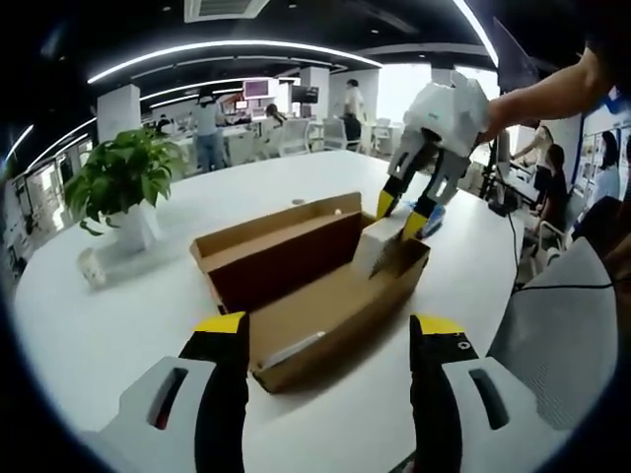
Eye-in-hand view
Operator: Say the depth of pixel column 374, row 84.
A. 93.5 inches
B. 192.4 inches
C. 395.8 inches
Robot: B.
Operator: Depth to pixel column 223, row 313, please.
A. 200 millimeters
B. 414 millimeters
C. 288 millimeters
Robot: A.
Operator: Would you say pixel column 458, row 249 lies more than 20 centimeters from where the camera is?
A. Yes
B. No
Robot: A.
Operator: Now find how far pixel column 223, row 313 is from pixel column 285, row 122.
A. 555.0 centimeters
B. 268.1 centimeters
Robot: B.
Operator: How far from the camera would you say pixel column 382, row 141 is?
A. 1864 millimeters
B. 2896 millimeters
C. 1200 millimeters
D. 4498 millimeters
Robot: D.
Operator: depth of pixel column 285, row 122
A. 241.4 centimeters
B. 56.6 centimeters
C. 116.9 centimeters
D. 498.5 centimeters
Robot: A.
